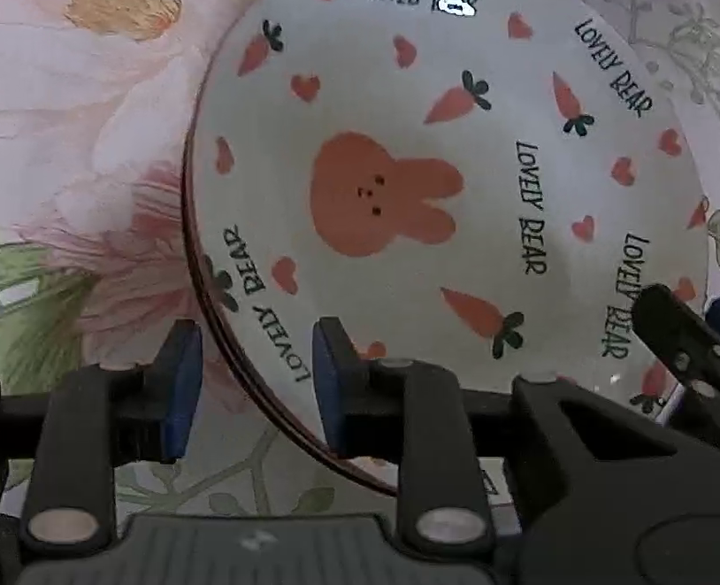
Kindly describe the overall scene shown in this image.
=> A white plate bearing a pinkish-red rabbit face, carrots, hearts and the words "LOVELY BEAR" rests on a floral-patterned surface. The dark fingers of a gripper extend into view from the bottom of the image, partly covering the plate.
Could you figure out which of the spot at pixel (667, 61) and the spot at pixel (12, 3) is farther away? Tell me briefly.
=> The spot at pixel (667, 61), I'd say.
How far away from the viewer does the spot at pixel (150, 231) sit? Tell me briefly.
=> Roughly 220mm.
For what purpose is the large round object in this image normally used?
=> It is normally used for serving or holding food.
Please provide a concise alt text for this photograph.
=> A robotic gripper is positioned over a white plate decorated with a rabbit face, carrots and hearts.
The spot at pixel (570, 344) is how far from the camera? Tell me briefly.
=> 237mm or so.
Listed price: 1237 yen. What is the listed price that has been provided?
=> The listed price is 1237 yen.
